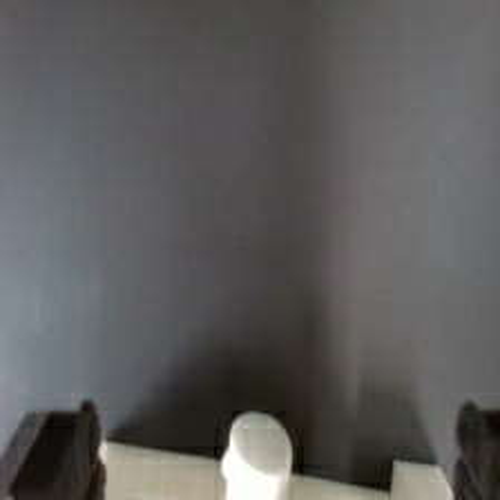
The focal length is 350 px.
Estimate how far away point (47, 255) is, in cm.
13.3
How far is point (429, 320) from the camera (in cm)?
14.2
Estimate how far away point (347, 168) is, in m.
0.132
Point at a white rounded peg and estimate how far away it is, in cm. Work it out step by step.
Position in the image: (257, 454)
Endpoints: (224, 455), (291, 455)
Size in pixels = 291 − 224 = 67 px
Real size ≈ 2.2 cm
Distance from the camera = focal length × real size / size in pixels = 350 × 2.2 / 67 = 11.5 cm
